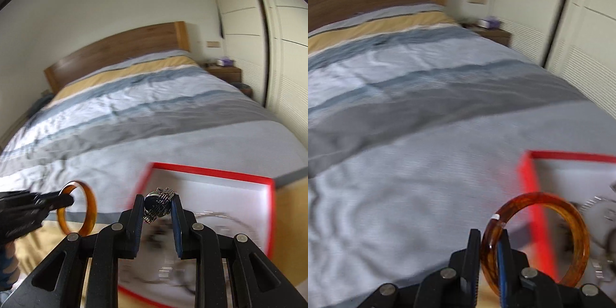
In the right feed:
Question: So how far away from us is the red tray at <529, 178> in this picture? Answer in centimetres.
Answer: Roughly 21.8 centimetres.

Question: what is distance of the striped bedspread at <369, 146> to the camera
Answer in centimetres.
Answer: 27.5 centimetres from the camera.

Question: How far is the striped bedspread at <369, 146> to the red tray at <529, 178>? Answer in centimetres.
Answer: Straight line: 22.8 centimetres.

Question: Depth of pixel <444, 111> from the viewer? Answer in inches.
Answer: The depth is 13.3 inches.

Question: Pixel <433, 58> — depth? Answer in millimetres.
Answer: About 562 millimetres.

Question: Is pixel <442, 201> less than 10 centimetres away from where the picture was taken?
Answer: No.

